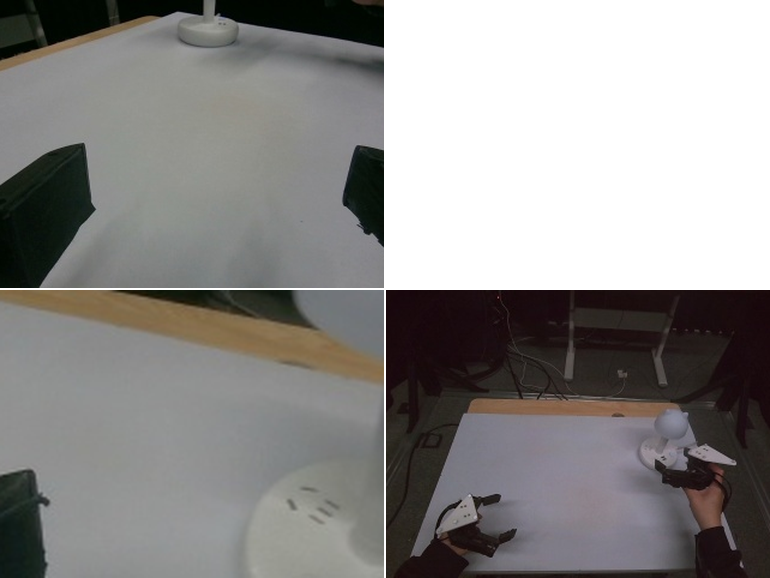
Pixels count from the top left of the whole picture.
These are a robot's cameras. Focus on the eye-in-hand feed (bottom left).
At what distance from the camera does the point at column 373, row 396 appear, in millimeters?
It's about 348 millimeters away.
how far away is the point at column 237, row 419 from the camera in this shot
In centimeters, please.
Around 33.4 centimeters.
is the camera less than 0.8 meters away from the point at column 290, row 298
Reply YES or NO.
NO
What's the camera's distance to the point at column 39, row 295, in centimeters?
54.9 centimeters from the camera.
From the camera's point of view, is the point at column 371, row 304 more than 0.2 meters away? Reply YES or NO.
NO
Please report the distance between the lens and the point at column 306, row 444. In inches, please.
Approximately 12.2 inches.
